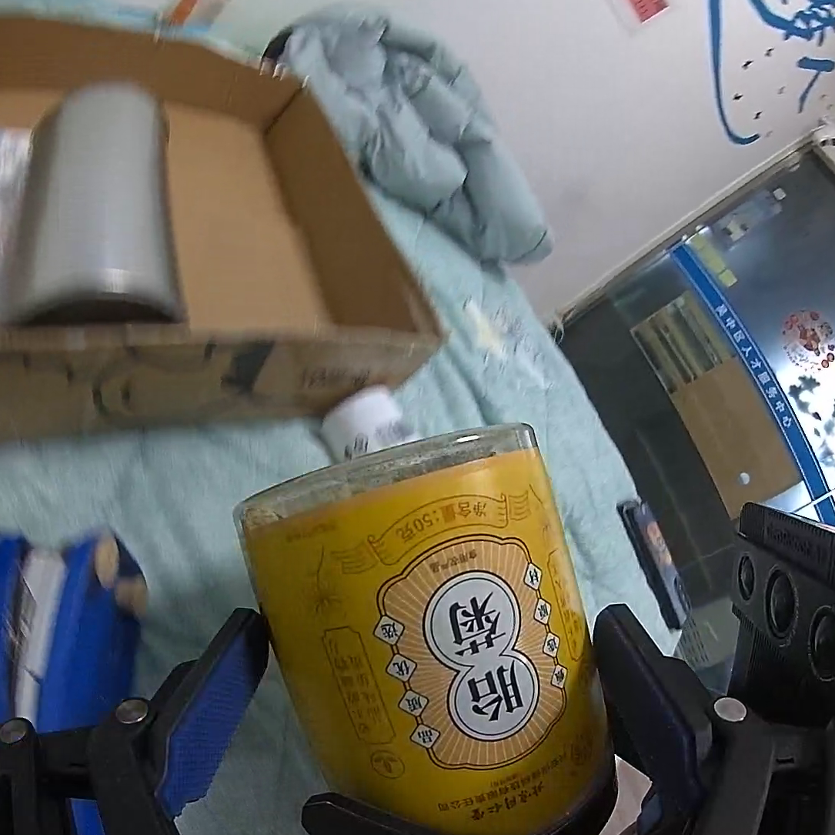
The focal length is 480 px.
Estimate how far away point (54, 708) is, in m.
0.098
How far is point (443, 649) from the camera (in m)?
0.089
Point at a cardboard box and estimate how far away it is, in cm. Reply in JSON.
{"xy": [292, 379], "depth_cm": 21.6}
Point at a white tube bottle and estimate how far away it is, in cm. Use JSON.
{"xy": [365, 422], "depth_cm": 25.0}
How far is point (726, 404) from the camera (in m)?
2.059
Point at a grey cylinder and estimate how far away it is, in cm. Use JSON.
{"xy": [99, 202], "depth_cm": 12.1}
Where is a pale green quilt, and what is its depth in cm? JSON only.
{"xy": [507, 379], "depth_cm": 47.9}
